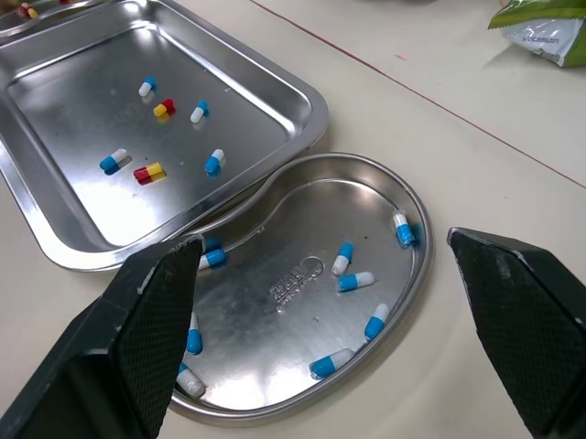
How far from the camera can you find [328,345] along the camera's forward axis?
0.595ft

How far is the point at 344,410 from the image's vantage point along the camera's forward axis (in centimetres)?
16.1

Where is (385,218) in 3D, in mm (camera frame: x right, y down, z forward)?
(56, -2, 219)

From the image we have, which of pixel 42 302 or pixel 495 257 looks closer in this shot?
pixel 495 257

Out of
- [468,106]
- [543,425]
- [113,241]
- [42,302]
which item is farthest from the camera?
[468,106]

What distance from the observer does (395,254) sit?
204 mm

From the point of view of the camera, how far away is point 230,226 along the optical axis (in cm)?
21.4

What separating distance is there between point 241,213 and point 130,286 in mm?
149

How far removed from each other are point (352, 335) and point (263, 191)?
0.326 ft

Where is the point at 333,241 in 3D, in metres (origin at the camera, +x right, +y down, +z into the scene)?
(0.024, 0.013, 0.216)

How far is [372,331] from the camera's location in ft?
0.589

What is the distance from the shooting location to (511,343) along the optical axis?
0.074 meters

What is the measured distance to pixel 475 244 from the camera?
0.086 meters

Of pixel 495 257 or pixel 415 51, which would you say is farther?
pixel 415 51

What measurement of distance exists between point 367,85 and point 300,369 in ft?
0.763

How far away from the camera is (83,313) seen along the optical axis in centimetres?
6.4

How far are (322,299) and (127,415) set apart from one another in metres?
0.142

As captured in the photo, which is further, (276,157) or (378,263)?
(276,157)

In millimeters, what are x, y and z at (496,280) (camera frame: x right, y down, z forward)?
(45, 13, 78)

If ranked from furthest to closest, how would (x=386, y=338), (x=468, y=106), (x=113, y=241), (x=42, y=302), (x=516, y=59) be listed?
(x=516, y=59), (x=468, y=106), (x=113, y=241), (x=42, y=302), (x=386, y=338)

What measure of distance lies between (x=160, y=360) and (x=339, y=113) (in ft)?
0.800

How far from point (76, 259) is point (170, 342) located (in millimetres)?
148

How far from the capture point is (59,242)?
20.0 centimetres
